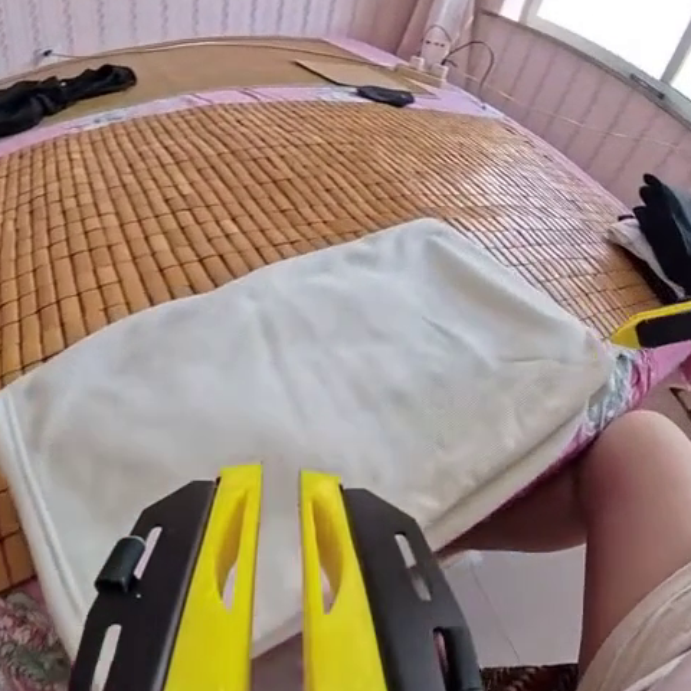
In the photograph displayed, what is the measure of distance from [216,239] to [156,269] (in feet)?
0.321

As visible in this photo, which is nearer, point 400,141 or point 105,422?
point 105,422

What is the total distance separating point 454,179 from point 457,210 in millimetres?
148

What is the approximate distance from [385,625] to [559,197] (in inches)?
45.41

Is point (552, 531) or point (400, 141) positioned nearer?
point (552, 531)

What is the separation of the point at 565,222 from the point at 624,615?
0.824 meters

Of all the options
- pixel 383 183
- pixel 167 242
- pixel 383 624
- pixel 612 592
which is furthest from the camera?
pixel 383 183

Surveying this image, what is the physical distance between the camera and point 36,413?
25.1 centimetres

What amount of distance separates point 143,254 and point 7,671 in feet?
1.603

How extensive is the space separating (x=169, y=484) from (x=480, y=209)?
0.745 metres

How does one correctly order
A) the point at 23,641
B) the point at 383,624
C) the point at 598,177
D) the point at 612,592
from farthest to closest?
the point at 598,177, the point at 612,592, the point at 23,641, the point at 383,624

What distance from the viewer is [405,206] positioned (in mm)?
700

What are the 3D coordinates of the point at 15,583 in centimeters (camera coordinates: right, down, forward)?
(-26.8, 17.5, 21.4)

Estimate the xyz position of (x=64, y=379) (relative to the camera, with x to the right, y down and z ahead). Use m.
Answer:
(-0.221, 0.014, 0.273)

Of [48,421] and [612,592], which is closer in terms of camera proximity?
[48,421]

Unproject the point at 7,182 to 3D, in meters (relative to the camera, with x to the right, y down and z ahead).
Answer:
(-0.603, -0.364, 0.587)

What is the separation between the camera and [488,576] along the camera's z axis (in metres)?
0.858

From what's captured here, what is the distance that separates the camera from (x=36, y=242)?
47.2cm

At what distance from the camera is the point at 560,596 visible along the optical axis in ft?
2.860

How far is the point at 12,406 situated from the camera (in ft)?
0.822

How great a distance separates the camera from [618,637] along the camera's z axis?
27.3 cm

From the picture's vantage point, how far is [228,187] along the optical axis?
0.635 m

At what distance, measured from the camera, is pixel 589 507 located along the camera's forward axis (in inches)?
18.38
